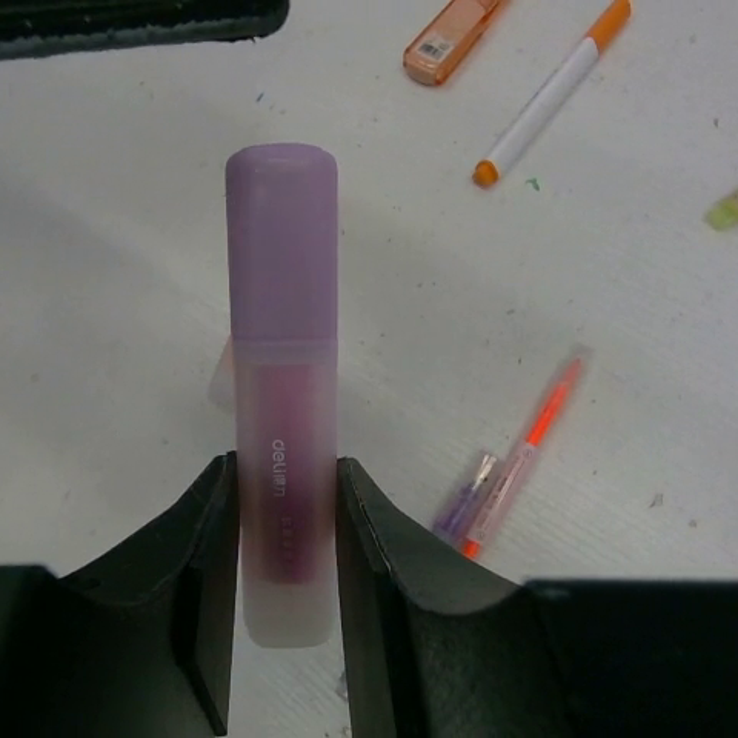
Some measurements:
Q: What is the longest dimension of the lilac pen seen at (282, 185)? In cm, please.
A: ~11.4 centimeters.
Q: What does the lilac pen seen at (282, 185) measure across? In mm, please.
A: ~22 millimeters.
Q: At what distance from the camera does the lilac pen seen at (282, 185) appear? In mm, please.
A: ~120 millimeters.
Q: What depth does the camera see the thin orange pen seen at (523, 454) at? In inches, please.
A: ~10.4 inches.
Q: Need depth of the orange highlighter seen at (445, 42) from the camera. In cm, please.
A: ~31.5 centimeters.
